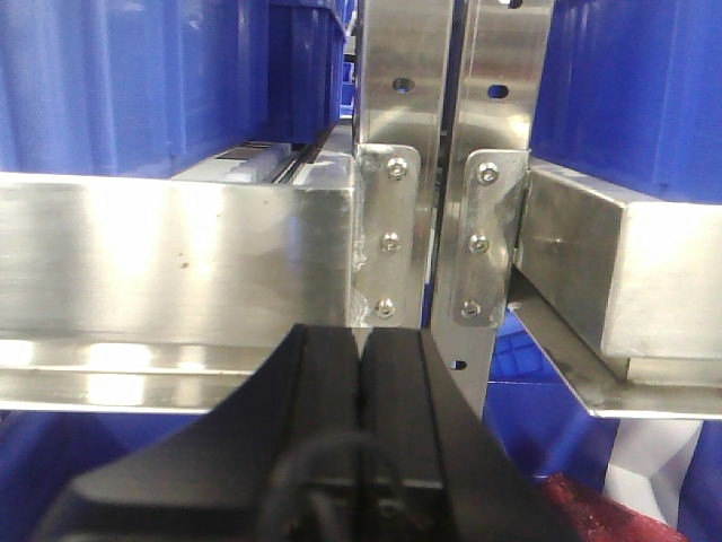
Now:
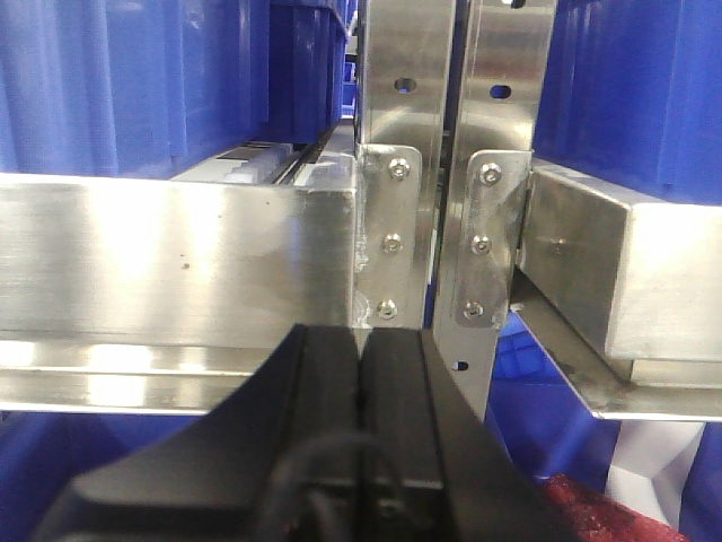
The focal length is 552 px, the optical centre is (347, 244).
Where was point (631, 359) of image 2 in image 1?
[627, 357]
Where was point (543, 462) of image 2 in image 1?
[541, 461]
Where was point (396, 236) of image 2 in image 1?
[394, 235]
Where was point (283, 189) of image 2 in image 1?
[282, 188]
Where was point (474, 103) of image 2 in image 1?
[472, 102]
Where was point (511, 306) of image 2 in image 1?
[509, 305]
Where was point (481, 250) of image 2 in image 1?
[478, 249]
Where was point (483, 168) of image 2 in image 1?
[480, 168]
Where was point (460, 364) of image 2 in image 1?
[458, 363]
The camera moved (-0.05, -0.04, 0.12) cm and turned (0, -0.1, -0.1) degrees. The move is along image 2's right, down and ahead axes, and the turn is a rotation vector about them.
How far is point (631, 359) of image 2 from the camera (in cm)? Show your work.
Same point in image 1: (627, 357)
Lens distortion: small
With the camera's turn undone = (627, 357) rotated by (0, 0.1, 0.1) degrees = (628, 358)
Disparity in x = 628 - 631 = -3 px, too small to triangulate
Depth by eye ≈ 24.9 cm
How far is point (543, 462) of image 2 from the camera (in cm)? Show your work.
Same point in image 1: (541, 461)
Lens distortion: small
With the camera's turn undone = (541, 461) rotated by (0, 0.1, 0.1) degrees = (542, 461)
Disparity in x = 542 - 543 = -1 px, too small to triangulate
Depth by eye ≈ 90.2 cm
